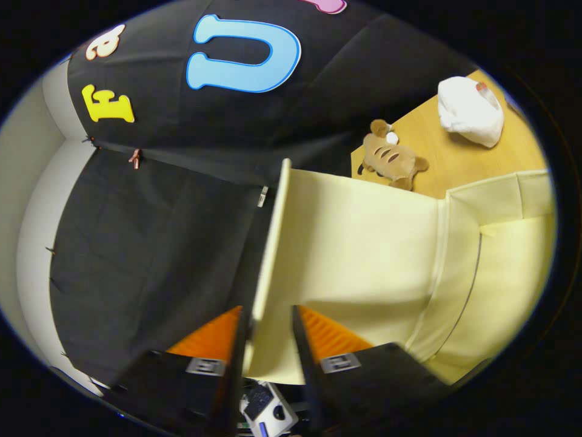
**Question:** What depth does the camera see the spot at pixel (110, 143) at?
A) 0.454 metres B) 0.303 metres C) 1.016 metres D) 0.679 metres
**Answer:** D) 0.679 metres

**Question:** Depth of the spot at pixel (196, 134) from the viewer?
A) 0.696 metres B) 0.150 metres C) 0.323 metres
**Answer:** A) 0.696 metres

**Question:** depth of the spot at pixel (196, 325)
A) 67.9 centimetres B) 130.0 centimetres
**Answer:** A) 67.9 centimetres

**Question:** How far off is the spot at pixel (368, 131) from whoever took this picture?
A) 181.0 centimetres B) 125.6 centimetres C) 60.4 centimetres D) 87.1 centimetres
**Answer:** C) 60.4 centimetres

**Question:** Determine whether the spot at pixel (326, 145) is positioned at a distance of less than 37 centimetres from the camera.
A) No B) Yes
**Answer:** A) No

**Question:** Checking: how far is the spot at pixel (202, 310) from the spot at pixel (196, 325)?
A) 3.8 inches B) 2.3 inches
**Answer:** A) 3.8 inches

